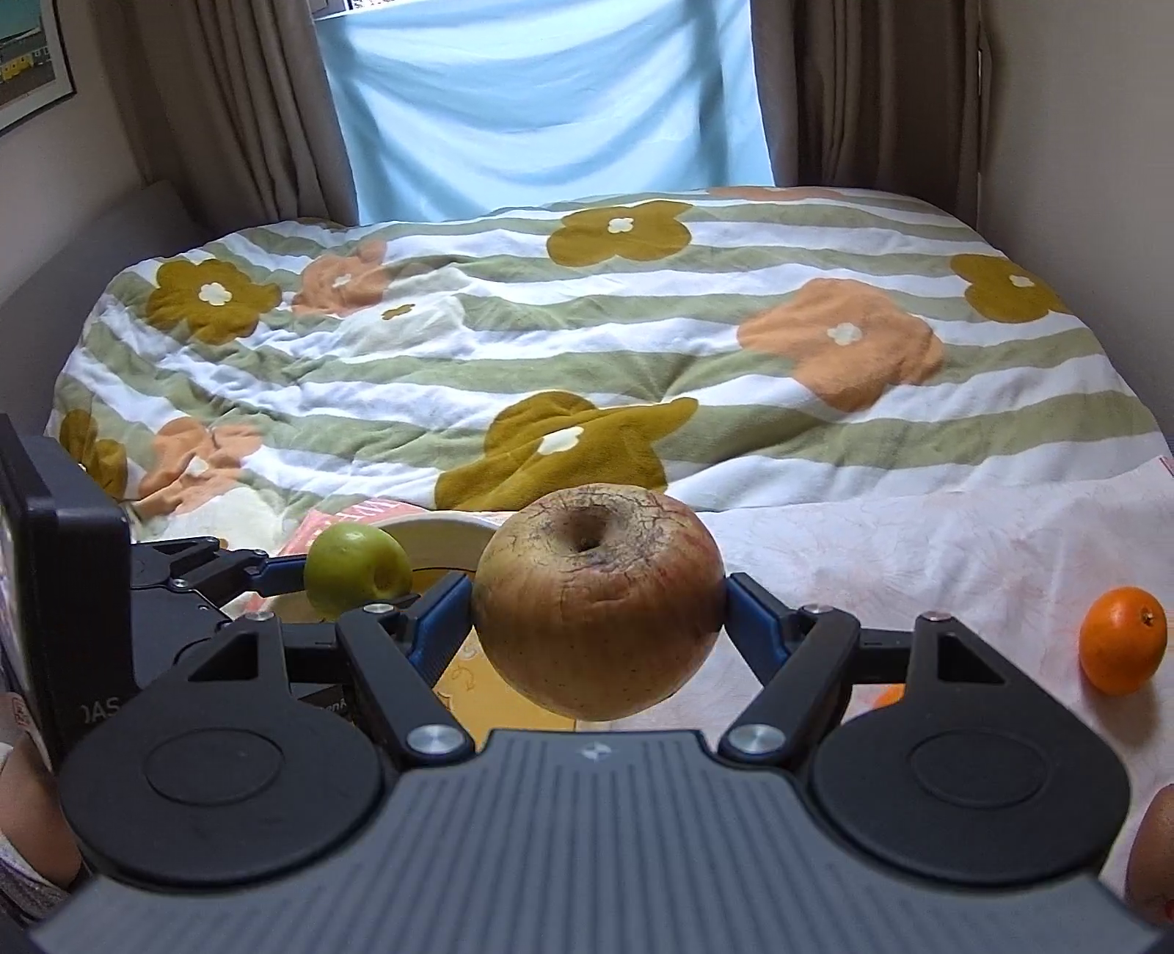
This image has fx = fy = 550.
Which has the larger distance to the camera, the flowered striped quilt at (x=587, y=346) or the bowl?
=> The flowered striped quilt
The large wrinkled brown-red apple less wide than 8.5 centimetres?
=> Yes
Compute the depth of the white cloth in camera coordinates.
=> ~25.5 centimetres
